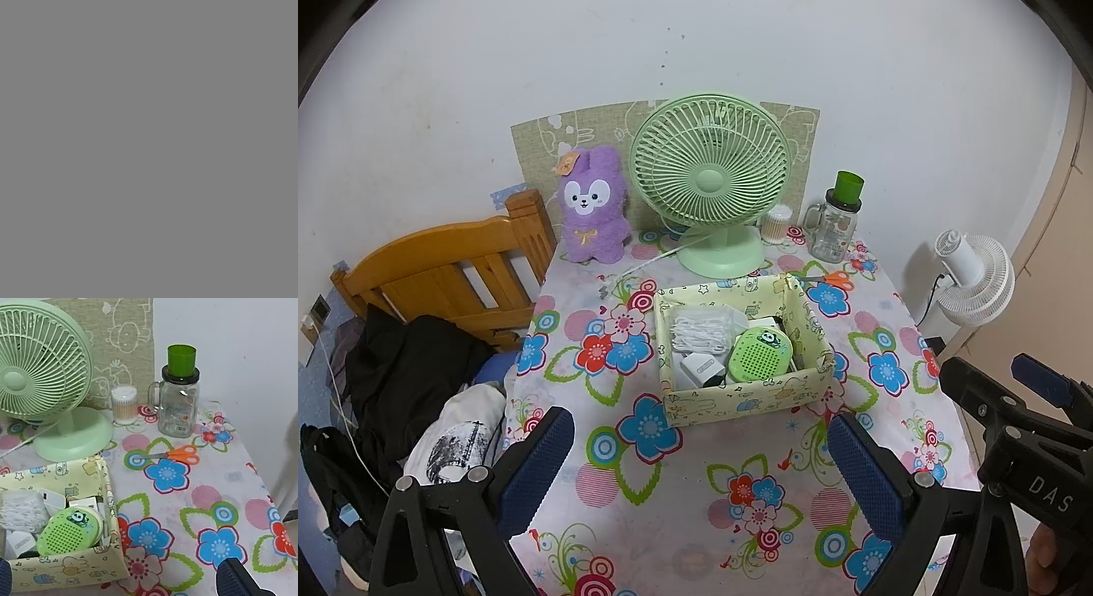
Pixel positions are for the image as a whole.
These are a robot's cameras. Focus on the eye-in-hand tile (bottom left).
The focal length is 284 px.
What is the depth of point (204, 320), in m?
0.52
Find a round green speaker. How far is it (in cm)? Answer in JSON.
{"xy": [72, 532], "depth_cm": 38.7}
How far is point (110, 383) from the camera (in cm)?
62.7
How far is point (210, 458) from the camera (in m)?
0.53
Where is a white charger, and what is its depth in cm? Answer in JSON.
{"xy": [18, 542], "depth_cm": 39.9}
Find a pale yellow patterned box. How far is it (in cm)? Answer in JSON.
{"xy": [69, 569], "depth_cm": 32.8}
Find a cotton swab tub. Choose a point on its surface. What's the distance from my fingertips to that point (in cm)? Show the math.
Where the fingertips would meet: at (115, 561), depth ≈ 12.9 cm
Cotton swab tub: at (125, 405), depth ≈ 57.8 cm
Ahead = object depth - fingertip depth = 57.8 - 12.9 = 44.9 cm
Right of the fingertips ≈ 2.4 cm
Down from the fingertips ≈ -20.2 cm
Distance = √(ahead² + right² + down²) = √(44.9² + 2.4² + (-20.2)²) = 49.3 cm
